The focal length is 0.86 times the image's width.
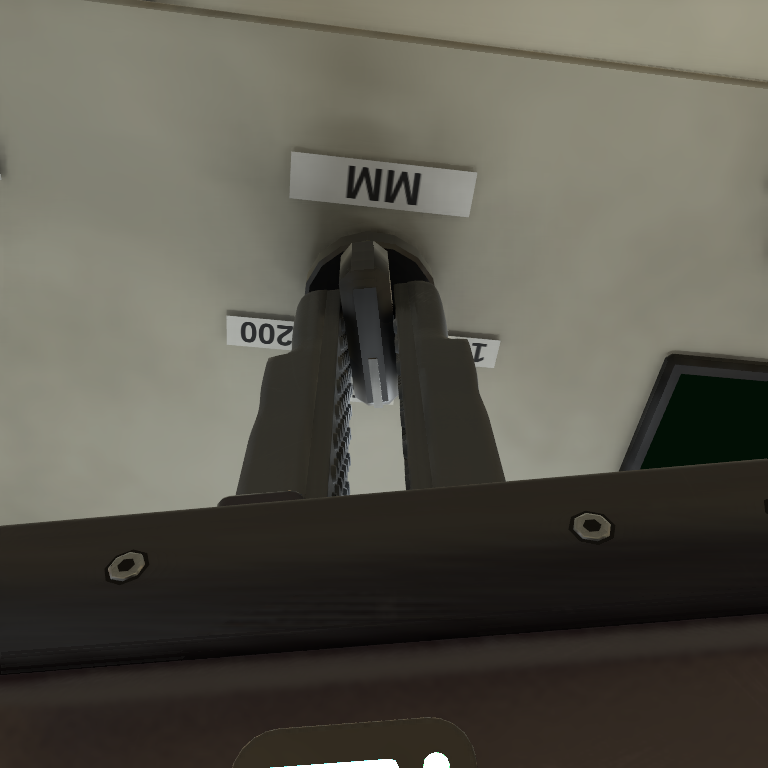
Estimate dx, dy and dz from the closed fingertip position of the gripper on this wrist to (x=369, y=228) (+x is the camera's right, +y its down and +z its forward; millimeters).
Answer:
(-1, -24, 3)

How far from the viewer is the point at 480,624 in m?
0.063

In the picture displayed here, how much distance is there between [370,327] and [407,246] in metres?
0.029

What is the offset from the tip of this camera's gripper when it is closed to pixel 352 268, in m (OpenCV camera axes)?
(-0.004, -0.010, -0.020)

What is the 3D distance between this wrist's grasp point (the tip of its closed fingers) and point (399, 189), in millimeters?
32

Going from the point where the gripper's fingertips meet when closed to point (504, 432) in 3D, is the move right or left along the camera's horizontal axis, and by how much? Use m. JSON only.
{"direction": "right", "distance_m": 0.040}

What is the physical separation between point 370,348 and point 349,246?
0.084 ft

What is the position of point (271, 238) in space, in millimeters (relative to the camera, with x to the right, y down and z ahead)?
(-28, -37, 167)

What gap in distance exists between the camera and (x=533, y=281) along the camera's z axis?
6.90 inches

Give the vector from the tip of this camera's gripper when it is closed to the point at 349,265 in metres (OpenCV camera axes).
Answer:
(-0.005, -0.011, -0.017)

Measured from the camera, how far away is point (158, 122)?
0.151m

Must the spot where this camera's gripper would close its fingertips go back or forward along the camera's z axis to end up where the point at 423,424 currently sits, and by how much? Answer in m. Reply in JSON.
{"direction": "back", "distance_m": 0.053}

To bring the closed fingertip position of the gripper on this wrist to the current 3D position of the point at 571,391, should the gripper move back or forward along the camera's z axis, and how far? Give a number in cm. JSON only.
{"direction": "forward", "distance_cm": 3.2}

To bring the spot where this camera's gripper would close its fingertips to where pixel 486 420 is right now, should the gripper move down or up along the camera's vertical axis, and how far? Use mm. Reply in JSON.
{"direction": "down", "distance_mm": 21}

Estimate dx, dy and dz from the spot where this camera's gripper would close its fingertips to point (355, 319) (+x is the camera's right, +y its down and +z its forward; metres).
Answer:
(-0.003, 0.001, -0.018)

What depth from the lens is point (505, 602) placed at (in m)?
0.064

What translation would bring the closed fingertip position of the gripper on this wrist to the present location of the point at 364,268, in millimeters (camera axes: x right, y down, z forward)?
(-1, -10, -21)

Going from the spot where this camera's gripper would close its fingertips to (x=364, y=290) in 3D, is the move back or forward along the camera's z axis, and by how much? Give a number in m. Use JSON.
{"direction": "back", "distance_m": 0.022}

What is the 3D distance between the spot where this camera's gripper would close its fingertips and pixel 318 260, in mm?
20
